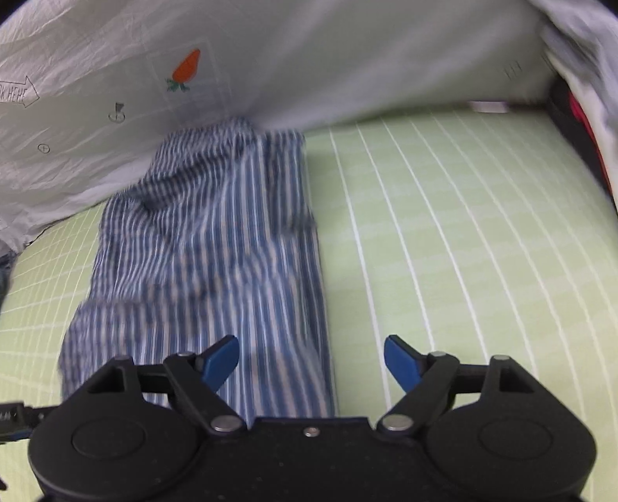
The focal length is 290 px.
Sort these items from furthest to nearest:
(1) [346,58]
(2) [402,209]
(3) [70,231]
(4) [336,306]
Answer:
(3) [70,231] > (1) [346,58] > (2) [402,209] > (4) [336,306]

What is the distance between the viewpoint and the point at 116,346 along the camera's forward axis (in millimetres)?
204

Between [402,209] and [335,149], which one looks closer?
[402,209]

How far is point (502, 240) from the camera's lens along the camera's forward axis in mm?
216

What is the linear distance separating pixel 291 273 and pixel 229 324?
0.188ft

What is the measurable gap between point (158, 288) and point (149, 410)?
18.9 cm

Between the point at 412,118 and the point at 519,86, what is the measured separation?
0.682ft

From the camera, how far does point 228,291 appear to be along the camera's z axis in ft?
0.695

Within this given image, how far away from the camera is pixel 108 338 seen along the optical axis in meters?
0.210

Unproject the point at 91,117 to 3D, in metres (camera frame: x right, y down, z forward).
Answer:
(-0.342, -0.218, 0.329)

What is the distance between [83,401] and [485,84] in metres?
0.516

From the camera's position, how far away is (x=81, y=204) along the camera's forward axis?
0.443 metres

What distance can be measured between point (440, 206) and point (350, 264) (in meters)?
0.107

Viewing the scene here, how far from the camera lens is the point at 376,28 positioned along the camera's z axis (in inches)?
10.82

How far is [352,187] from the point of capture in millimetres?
291

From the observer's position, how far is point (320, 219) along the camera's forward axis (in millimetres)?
270

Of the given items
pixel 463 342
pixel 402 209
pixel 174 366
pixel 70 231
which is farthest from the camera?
pixel 70 231

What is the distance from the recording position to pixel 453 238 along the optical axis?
228 millimetres

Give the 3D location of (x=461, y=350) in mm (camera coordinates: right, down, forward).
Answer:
(104, 66, 171)

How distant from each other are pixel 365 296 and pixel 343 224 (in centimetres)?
7.6

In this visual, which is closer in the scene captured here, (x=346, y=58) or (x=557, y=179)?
(x=557, y=179)

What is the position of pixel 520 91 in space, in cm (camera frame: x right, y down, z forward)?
(33.7, -26.5, 32.5)
